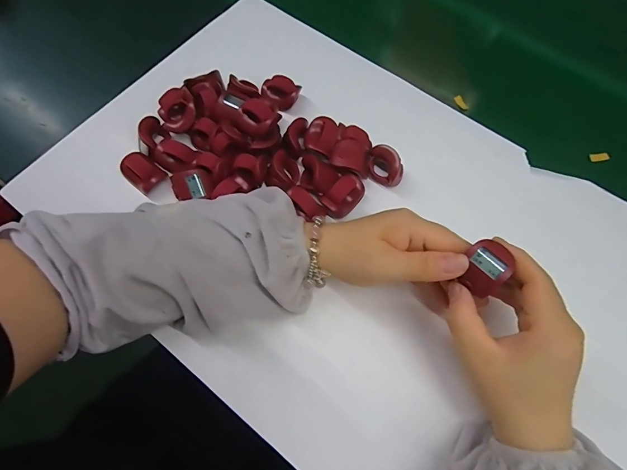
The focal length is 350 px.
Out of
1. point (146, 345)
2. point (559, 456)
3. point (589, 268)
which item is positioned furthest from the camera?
point (589, 268)

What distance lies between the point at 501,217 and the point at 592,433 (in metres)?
0.441

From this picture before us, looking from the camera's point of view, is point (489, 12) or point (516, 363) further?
point (489, 12)

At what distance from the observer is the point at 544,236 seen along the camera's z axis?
763mm

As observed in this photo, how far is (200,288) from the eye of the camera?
0.253 metres

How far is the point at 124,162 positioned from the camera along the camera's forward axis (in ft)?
1.084

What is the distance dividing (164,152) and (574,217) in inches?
31.15

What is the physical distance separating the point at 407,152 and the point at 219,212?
26.65 inches

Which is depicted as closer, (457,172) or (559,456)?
(559,456)

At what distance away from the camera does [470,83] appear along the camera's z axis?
4.367 ft

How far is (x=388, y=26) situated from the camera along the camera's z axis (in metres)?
1.349

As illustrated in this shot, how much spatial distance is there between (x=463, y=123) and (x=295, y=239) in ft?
2.267

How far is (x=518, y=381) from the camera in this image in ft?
0.703

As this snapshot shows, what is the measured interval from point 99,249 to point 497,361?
27.4 centimetres

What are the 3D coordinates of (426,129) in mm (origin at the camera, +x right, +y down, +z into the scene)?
(265, -248, 815)

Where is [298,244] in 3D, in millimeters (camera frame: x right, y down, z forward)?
(-12, 7, 263)

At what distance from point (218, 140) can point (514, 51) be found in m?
1.269

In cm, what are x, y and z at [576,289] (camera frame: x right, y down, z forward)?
(53.5, 11.2, 70.7)

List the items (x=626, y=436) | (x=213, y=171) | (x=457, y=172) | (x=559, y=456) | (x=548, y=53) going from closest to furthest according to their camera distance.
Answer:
(x=559, y=456) < (x=213, y=171) < (x=626, y=436) < (x=457, y=172) < (x=548, y=53)

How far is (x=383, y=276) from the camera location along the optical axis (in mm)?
250

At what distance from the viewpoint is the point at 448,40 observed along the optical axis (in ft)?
4.228

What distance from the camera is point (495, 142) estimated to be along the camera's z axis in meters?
0.790

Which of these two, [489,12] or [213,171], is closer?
[213,171]
